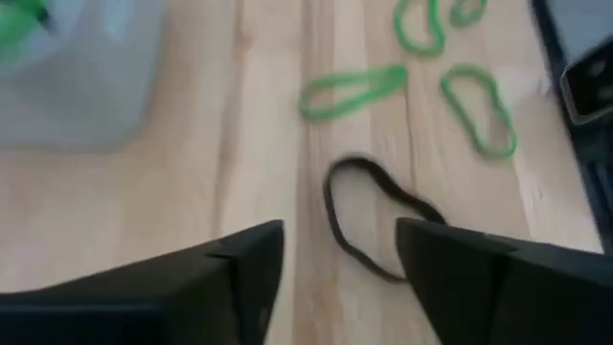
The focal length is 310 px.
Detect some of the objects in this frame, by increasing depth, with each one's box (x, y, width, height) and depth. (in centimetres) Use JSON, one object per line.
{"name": "white plastic container", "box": [0, 0, 165, 149], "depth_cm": 13.7}
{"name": "black rubber band", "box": [323, 157, 123, 127], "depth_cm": 18.8}
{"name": "green rubber band", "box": [299, 64, 109, 56], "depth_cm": 21.2}
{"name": "green rubber band", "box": [394, 0, 52, 58], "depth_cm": 22.6}
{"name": "green rubber band", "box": [450, 0, 38, 28], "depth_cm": 23.8}
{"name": "green object", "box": [394, 0, 94, 58], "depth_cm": 23.8}
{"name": "black electronic device", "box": [532, 0, 81, 254], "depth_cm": 24.3}

